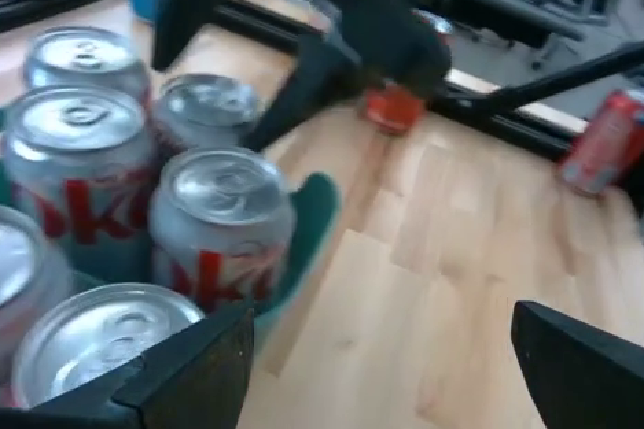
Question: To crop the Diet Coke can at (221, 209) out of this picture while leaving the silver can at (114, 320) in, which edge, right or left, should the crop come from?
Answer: right

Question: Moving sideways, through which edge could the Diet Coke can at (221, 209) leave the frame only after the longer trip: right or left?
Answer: right

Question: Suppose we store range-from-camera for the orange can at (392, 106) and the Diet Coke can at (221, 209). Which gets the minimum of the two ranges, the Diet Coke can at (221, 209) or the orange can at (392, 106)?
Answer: the Diet Coke can

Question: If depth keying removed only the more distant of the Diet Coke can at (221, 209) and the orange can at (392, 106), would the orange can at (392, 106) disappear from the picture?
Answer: yes

